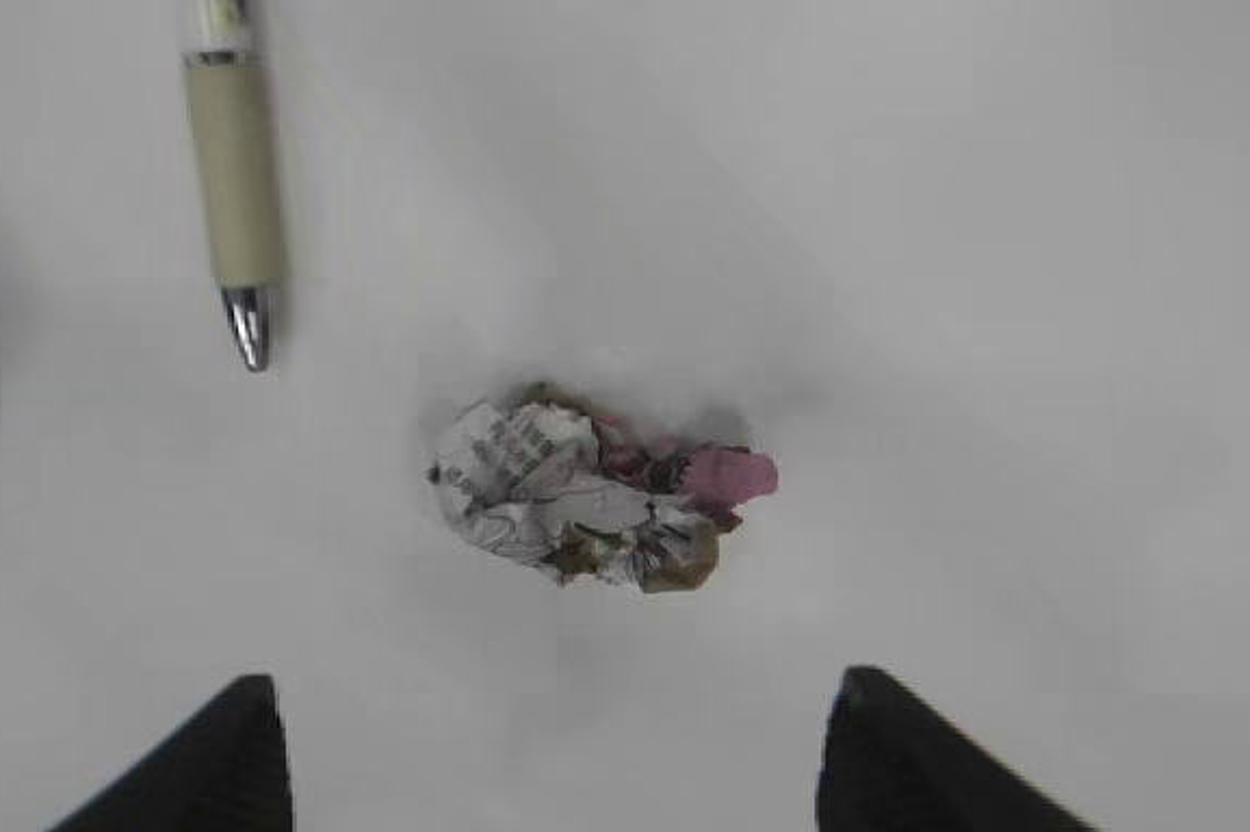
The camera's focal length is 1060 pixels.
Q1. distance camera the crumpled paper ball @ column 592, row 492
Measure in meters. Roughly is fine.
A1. 0.19 m

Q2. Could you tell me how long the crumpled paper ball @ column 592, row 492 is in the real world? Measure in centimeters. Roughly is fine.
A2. 6 cm

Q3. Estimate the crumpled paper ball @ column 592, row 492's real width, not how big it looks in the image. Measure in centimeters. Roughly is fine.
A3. 3 cm

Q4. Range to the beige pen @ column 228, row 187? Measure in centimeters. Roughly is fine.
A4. 19 cm

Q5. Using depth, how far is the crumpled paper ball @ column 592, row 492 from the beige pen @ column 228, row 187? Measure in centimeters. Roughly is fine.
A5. 8 cm

